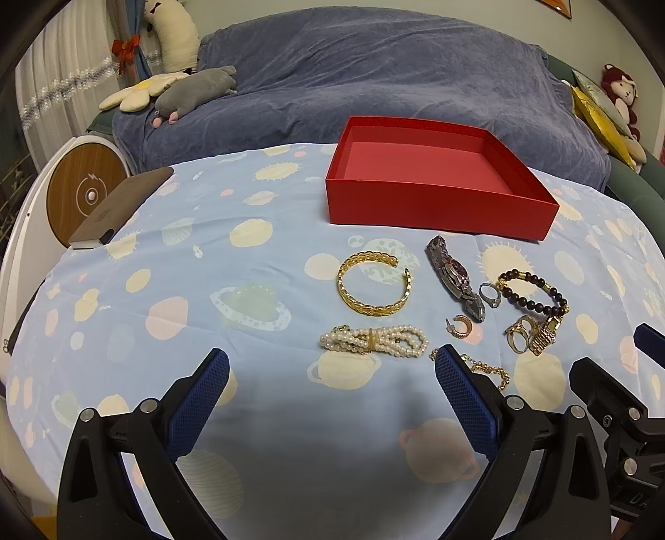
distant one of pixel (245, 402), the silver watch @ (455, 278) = silver watch @ (455, 278)
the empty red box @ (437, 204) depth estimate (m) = 0.211
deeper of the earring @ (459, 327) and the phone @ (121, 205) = phone
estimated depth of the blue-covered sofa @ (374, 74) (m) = 0.842
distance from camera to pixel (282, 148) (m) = 0.393
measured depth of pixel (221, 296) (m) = 0.196
